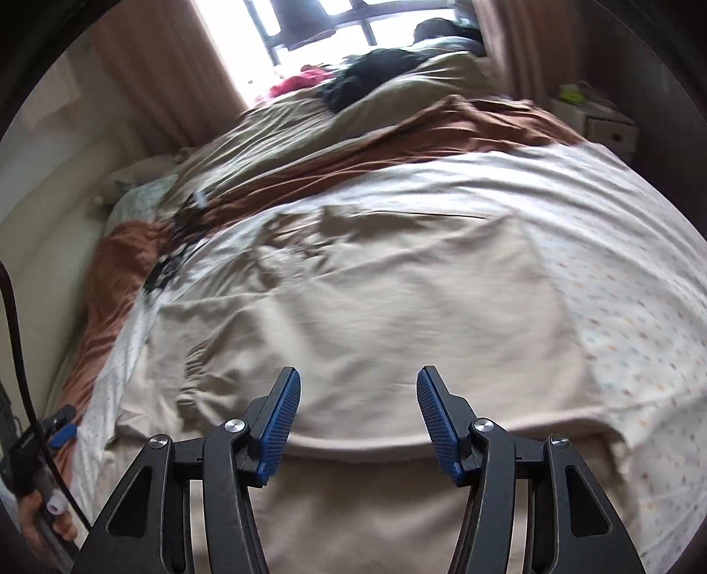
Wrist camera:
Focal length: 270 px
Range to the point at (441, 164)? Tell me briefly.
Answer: The depth is 0.448 m.
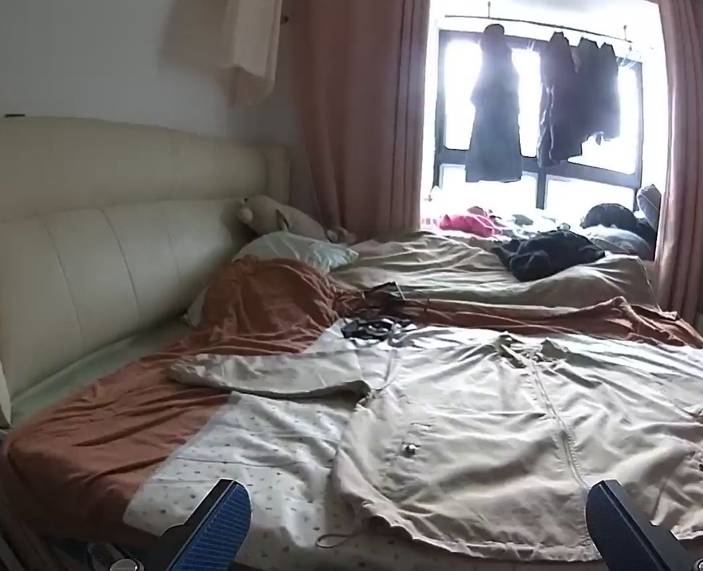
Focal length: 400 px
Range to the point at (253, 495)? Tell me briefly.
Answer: The depth is 0.415 m.
